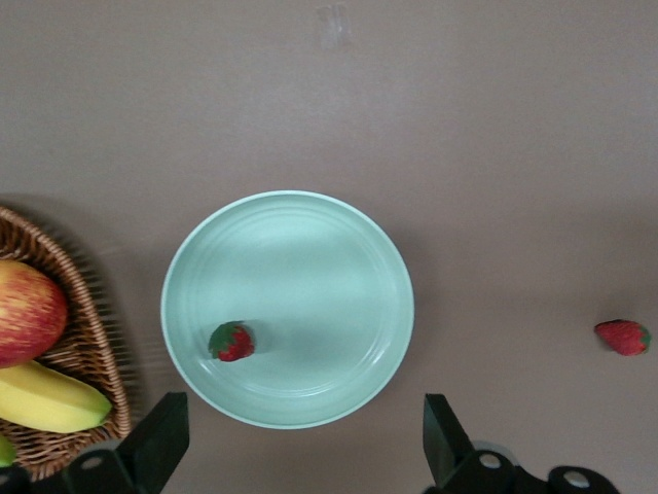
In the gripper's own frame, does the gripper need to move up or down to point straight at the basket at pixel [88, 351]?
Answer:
Down.
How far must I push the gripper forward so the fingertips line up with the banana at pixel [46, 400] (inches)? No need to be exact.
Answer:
5 inches.
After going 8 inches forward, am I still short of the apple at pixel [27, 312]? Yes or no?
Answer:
No.
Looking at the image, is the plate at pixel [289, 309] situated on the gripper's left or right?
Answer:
Left.
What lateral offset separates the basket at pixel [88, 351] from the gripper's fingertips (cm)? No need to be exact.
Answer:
18 centimetres to the left.
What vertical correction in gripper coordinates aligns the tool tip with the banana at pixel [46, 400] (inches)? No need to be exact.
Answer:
2 inches down.
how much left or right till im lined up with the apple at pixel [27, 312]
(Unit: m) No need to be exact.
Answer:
0.19 metres to the left.
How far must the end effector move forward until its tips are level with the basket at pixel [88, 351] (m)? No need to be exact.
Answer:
0.15 metres.
